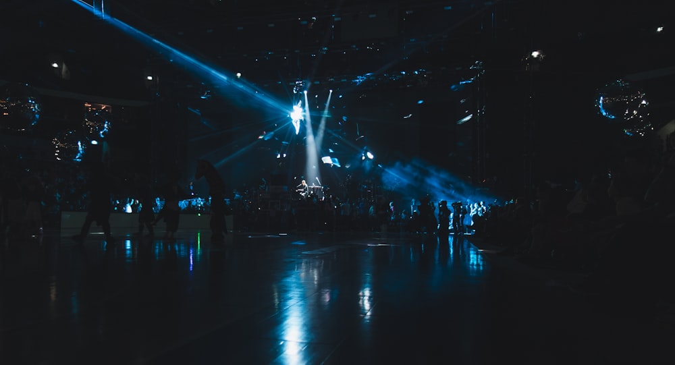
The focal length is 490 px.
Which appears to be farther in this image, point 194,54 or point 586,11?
point 194,54

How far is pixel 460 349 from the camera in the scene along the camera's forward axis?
7.63 feet

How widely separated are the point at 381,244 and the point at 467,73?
9108 mm

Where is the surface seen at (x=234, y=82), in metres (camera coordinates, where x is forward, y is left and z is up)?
(19.64, 4.10, 3.98)

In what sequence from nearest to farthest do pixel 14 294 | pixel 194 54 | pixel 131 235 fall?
pixel 14 294
pixel 131 235
pixel 194 54

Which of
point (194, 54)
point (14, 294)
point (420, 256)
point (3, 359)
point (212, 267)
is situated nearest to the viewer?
point (3, 359)

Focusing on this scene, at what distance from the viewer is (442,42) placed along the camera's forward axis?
1536 cm

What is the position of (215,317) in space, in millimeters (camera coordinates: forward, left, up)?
(2912, 719, -797)

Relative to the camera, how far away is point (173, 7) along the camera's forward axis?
14.4 meters

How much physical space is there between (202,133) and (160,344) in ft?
77.9

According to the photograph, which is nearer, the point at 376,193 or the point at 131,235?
the point at 131,235

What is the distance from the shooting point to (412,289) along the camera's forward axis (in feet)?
13.7

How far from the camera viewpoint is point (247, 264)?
19.6 ft

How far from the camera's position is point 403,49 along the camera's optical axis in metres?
16.1

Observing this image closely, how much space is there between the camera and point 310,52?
16500mm

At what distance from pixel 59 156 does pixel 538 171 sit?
53.0 ft

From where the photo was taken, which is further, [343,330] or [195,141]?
[195,141]

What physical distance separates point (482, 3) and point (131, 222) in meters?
15.0

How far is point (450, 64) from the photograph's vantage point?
17000 millimetres

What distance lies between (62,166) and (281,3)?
43.5 feet

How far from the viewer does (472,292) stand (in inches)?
163

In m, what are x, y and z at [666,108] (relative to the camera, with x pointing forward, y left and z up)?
(16.05, -10.70, 2.39)

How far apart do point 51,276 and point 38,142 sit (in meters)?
20.1
